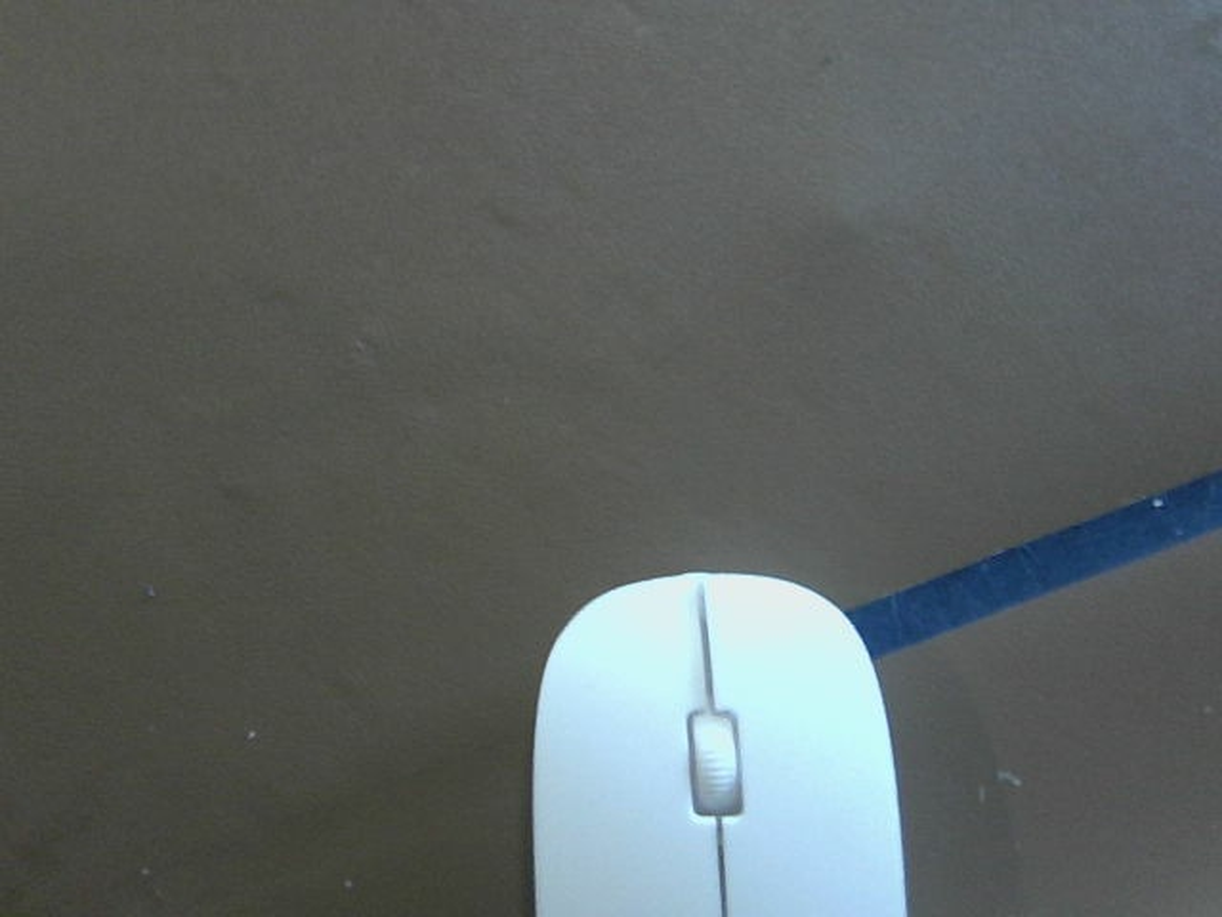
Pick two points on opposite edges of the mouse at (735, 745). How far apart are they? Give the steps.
Physical size ≈ 5.5 cm
Edges: (535, 745), (890, 745)
Apparent size = 890 − 535 = 355 px
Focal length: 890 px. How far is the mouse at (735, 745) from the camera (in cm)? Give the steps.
Distance = focal length × physical size ÷ apparent size = 890 × 5.5 ÷ 355 = 13.8 cm
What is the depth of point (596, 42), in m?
0.155
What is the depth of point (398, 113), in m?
0.155
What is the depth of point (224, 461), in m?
0.156
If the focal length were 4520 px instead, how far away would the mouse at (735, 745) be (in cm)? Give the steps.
Distance = focal length × physical size ÷ apparent size = 4520 × 5.5 ÷ 355 = 70.0 cm
